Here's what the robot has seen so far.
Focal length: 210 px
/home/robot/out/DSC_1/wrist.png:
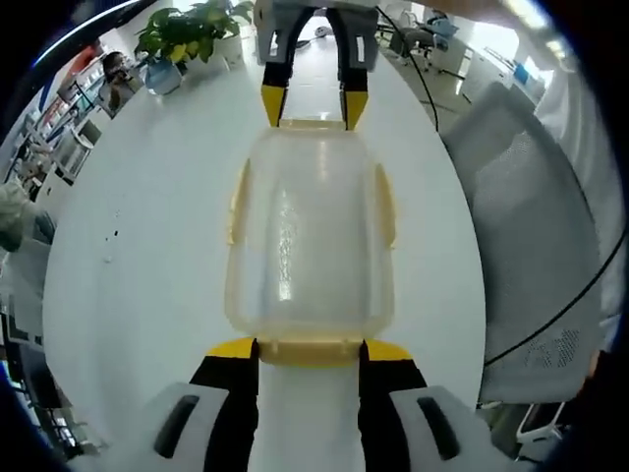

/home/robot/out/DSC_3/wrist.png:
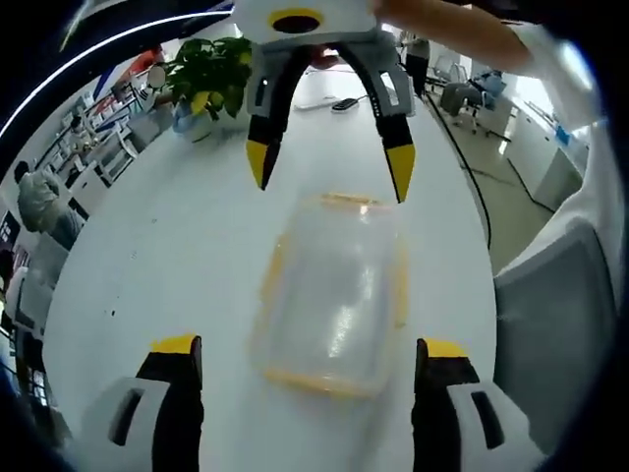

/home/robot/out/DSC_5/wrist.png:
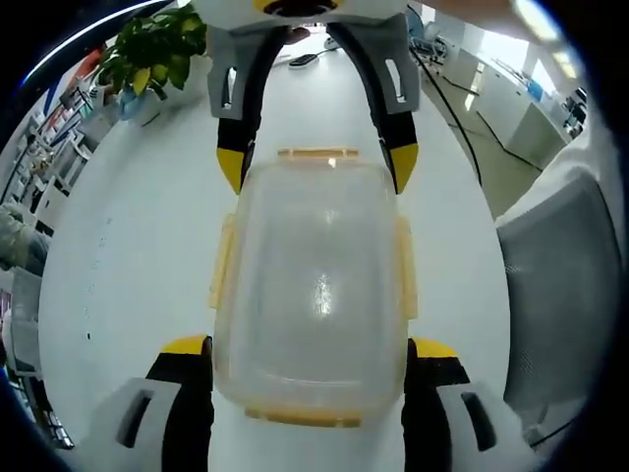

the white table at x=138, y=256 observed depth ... 8 inches
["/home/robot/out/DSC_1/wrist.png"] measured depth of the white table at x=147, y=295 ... 9 inches
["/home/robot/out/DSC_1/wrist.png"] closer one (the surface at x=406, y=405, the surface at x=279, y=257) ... the surface at x=406, y=405
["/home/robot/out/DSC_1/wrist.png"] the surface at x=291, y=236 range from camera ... 8 inches
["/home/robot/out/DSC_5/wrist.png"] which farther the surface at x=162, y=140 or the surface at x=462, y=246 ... the surface at x=162, y=140
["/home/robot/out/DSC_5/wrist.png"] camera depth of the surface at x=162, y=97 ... 14 inches
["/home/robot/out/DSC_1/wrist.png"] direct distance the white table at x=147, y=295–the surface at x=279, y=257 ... 8 inches
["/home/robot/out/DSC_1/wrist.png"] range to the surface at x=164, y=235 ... 10 inches
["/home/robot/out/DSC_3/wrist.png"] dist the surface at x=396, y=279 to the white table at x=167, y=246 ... 14 inches
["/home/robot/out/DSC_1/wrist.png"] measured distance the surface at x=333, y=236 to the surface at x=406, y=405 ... 6 inches
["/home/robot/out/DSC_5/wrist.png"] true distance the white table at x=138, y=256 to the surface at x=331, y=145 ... 12 inches
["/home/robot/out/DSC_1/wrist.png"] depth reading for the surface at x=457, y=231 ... 9 inches
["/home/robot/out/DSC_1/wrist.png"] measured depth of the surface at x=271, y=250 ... 7 inches
